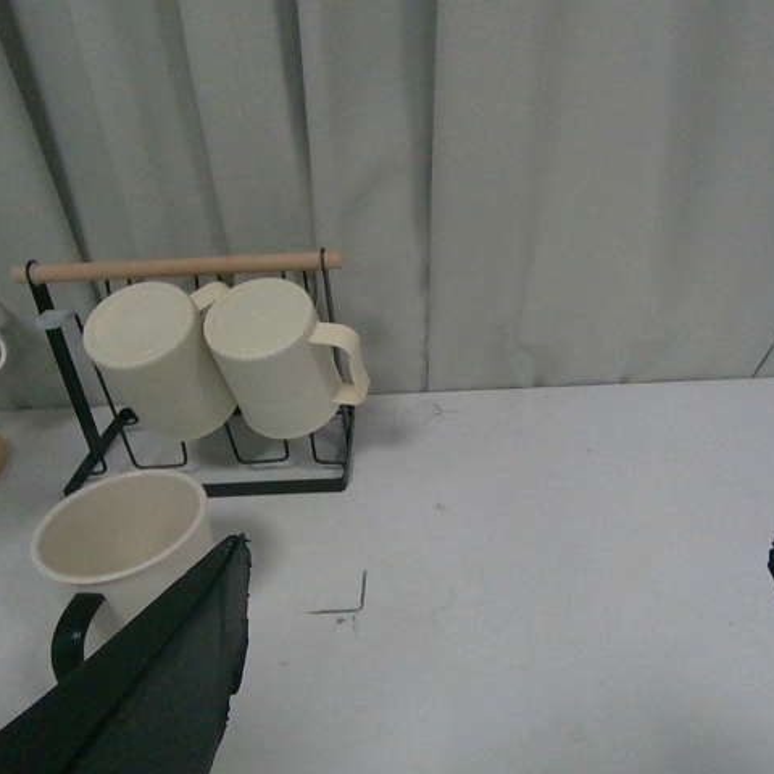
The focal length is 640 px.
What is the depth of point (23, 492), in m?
0.522
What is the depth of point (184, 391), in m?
0.440
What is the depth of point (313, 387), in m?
0.455
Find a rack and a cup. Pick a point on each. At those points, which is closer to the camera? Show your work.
Rack: at (297, 466), depth ≈ 53.5 cm
Cup: at (144, 334), depth ≈ 41.8 cm
Depths: 41.8 < 53.5
Answer: cup
